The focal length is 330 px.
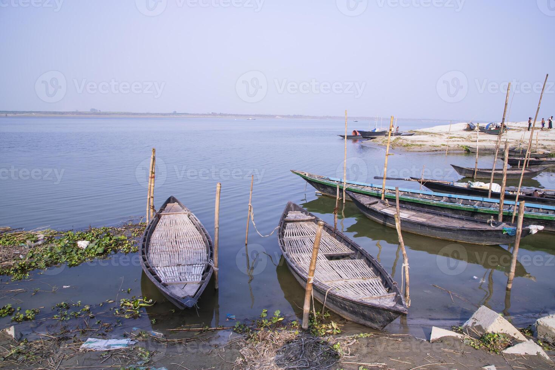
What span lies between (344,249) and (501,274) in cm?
454

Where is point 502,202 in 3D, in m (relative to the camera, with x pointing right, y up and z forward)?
(7.37, -0.59, 10.81)

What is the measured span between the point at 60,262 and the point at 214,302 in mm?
4804

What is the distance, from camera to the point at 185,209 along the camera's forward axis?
38.4 ft

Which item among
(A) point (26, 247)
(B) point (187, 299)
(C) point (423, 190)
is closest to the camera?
(B) point (187, 299)

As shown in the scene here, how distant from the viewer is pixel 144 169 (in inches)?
898

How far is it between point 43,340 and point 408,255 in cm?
932

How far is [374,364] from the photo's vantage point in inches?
207

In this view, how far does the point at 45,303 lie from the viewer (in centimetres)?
722

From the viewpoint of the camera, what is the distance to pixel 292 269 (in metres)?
7.98

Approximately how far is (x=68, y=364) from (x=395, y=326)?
19.1ft

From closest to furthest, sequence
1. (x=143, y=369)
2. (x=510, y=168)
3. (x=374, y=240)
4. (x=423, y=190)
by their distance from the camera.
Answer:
1. (x=143, y=369)
2. (x=374, y=240)
3. (x=423, y=190)
4. (x=510, y=168)

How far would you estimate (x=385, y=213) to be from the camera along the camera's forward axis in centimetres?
1211

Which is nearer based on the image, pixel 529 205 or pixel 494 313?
pixel 494 313

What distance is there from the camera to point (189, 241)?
9172 mm

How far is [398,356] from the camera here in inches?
216

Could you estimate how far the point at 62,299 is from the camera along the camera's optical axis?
24.5ft

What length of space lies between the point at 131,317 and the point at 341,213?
1008cm

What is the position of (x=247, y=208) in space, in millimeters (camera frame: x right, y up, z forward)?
(-1319, -1040, 14312)

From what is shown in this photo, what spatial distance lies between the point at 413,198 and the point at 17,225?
14857 millimetres

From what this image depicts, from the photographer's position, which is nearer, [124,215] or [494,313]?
[494,313]

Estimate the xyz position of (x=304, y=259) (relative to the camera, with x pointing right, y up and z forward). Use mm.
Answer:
(686, -1895, 8383)

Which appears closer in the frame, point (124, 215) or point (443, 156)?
point (124, 215)
